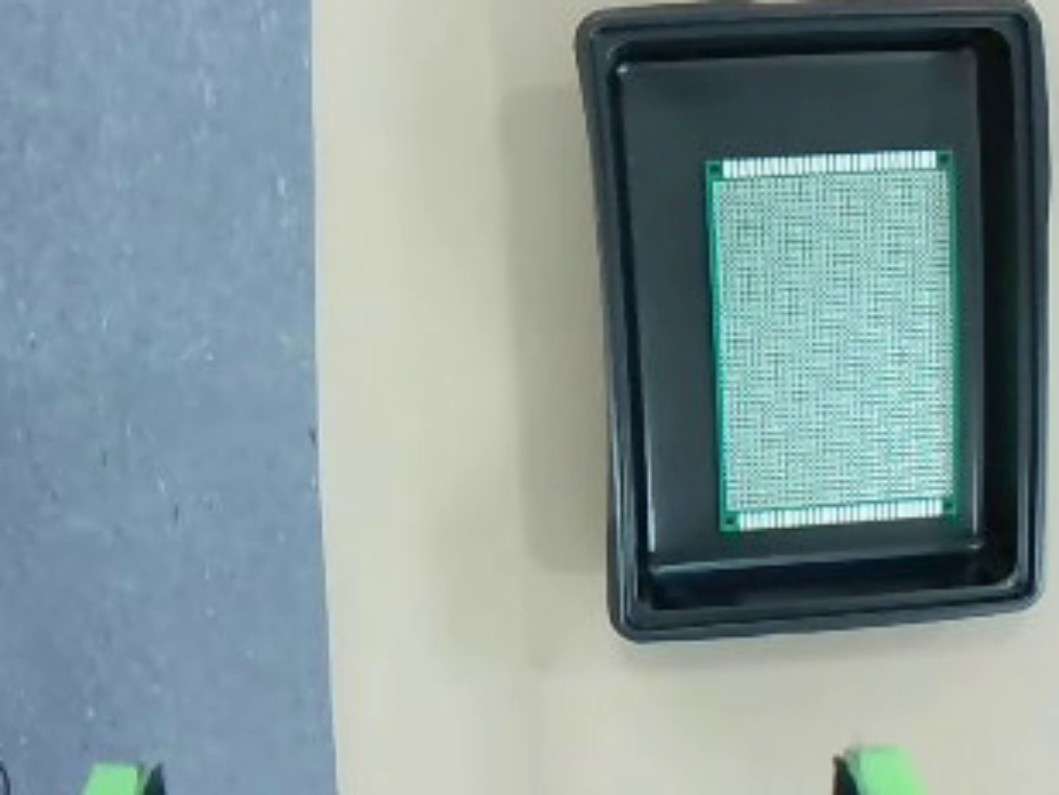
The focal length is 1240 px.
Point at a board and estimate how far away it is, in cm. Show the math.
Position in the image: (834, 340)
Opposite edges: (829, 156), (846, 523)
Apparent size = sqrt((846 - 829)^2 + (523 - 156)^2) = 367 px
True size: about 11.9 cm
Depth = focal length * true size / apparent size = 1240 * 11.9 / 367 = 40.2 cm
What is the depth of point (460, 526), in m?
0.404
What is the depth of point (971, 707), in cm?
40.7
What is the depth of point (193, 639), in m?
1.384
